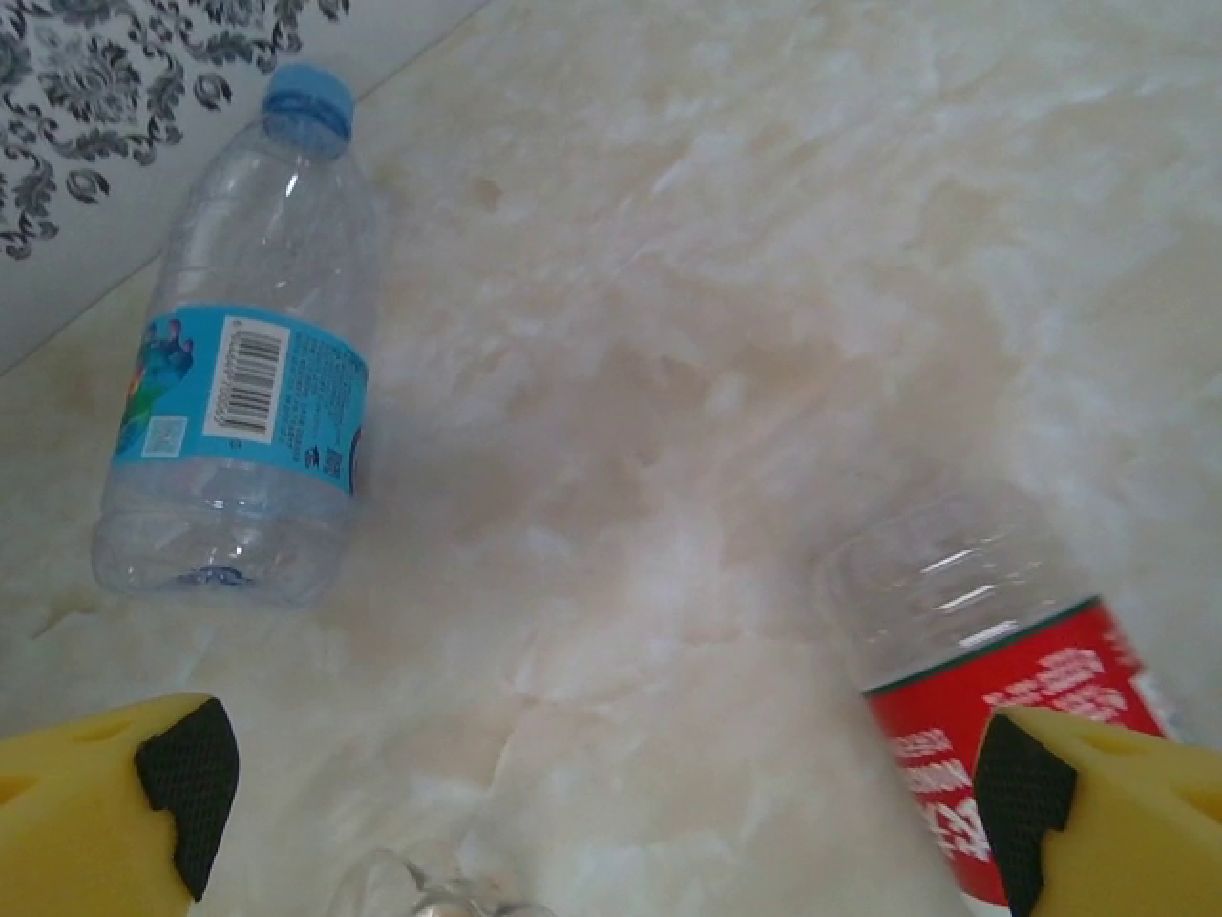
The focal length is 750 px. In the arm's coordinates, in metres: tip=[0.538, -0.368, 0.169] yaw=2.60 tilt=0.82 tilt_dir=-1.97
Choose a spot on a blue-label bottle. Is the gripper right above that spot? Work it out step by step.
Blue-label bottle: at (239, 409)
Spot straight below the gripper: (670, 743)
Gap right in the picture: about -0.117 m
Gap up in the picture: about 0.087 m
Picture right, in the arm's axes = (cos(yaw), sin(yaw)) = (cos(2.60), sin(2.60)) = (-0.857, 0.516)
Picture up, in the arm's axes = (-sin(yaw), cos(yaw)) = (-0.516, -0.857)
Move = gap right * picture right + gap up * picture up = -0.117 * (-0.857, 0.516) + 0.087 * (-0.516, -0.857) = (0.055, -0.135) m
Goal = tip + move = (0.538, -0.368) + (0.055, -0.135) = (0.593, -0.503) m
Length of the move = sqrt(0.055^2 + (-0.135)^2) = 0.146 m
Lined up (within 0.02 m)? 0.146 >= 0.02, so no
